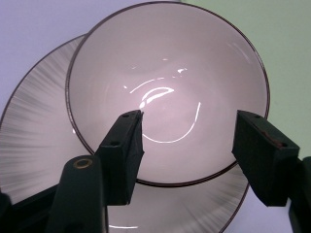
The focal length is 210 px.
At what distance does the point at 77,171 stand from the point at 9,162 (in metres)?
0.12

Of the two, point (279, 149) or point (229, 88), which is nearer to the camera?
point (279, 149)

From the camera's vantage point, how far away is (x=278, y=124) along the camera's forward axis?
185 mm

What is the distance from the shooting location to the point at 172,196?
162mm

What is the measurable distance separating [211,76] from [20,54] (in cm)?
17.3

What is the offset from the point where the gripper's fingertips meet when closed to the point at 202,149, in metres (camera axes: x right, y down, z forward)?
(0.020, 0.019, 0.050)

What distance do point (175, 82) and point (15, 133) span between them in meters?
0.13

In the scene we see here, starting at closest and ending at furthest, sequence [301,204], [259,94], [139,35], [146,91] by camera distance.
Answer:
1. [301,204]
2. [259,94]
3. [139,35]
4. [146,91]

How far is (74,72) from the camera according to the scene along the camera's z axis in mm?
125

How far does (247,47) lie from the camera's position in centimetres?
12.9

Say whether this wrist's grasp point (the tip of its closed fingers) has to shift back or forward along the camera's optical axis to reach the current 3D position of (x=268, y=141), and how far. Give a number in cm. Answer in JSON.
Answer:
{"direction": "back", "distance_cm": 4.1}

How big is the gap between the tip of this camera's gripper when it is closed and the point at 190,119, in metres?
0.07

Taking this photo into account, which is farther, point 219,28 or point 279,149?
point 219,28

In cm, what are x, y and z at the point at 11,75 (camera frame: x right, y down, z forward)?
(-12.7, -3.6, 19.3)

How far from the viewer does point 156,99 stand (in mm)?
182

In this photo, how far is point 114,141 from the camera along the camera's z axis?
3.04 inches

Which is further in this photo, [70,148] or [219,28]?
[70,148]

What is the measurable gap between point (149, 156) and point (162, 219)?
4.7 cm

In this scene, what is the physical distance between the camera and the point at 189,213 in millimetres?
157

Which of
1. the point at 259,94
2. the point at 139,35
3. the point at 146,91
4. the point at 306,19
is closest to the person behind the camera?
the point at 259,94

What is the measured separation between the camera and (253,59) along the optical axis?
0.421 feet

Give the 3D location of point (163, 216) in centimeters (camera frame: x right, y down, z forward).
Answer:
(0.6, 7.5, 15.7)

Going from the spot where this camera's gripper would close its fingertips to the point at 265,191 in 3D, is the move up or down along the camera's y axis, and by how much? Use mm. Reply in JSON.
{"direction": "down", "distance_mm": 19}

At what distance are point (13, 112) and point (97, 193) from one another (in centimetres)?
13.8

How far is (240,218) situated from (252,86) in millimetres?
103

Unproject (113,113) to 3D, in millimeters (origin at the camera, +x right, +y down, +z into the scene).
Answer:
(-34, -2, 174)

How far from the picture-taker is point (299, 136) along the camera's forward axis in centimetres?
18.2
